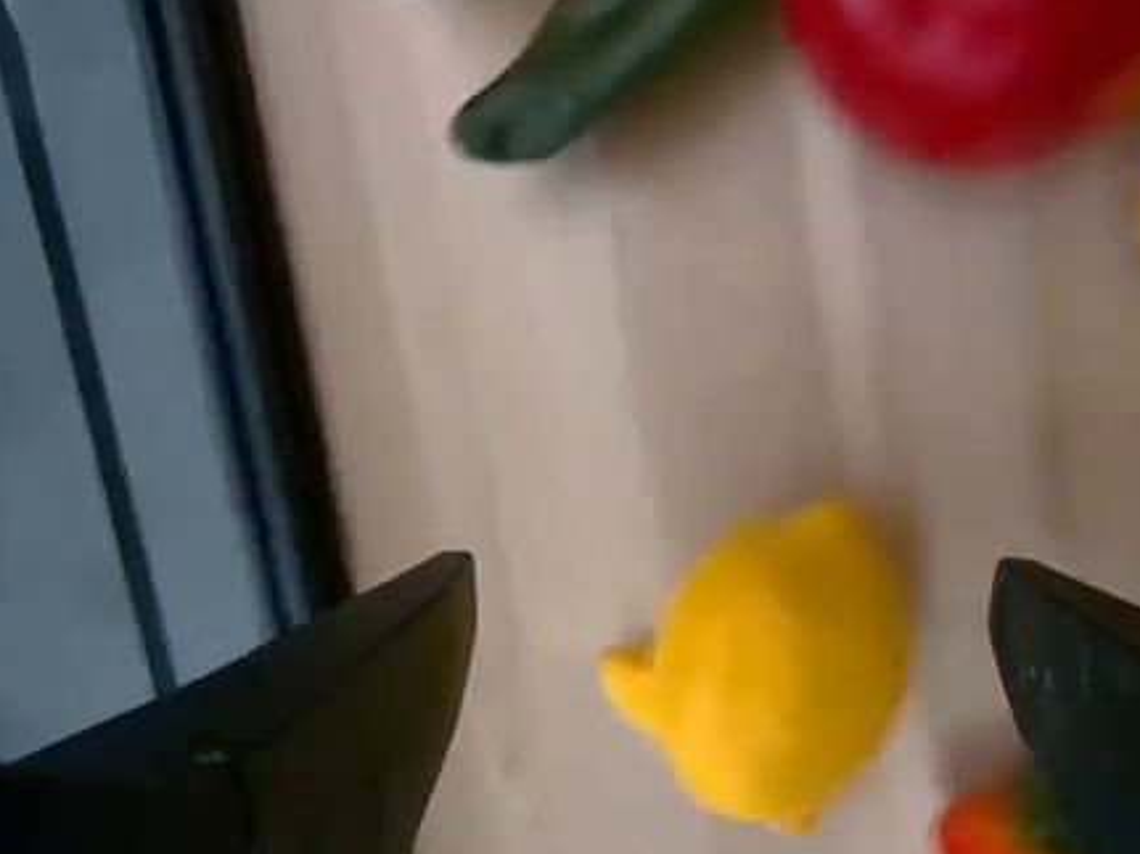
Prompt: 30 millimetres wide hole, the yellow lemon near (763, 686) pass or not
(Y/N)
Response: N

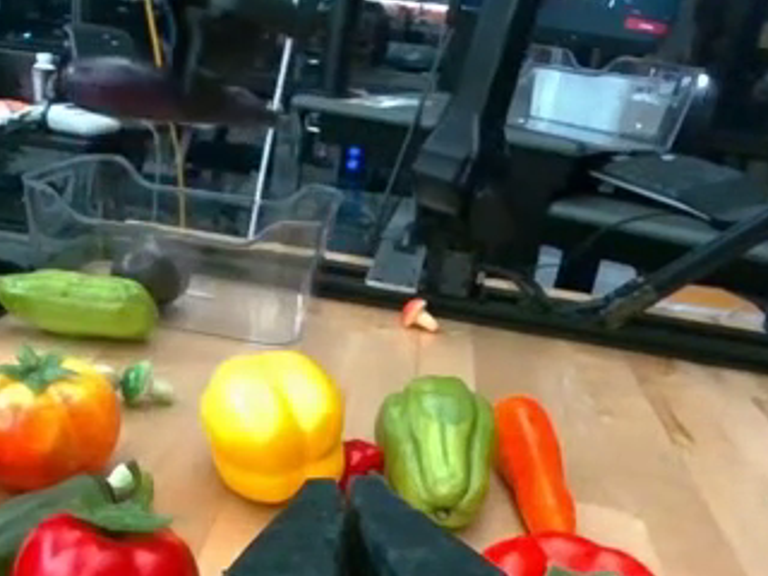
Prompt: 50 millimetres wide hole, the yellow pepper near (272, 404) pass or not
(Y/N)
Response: N

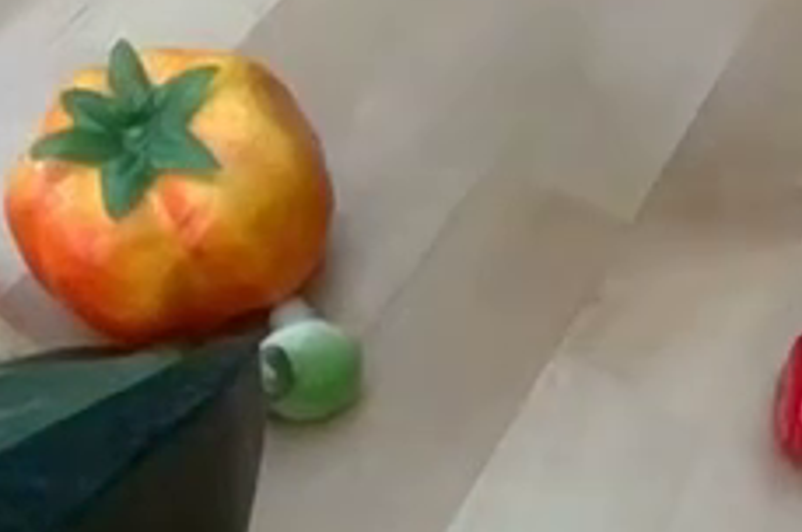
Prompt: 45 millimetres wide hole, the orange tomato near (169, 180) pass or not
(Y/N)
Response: N

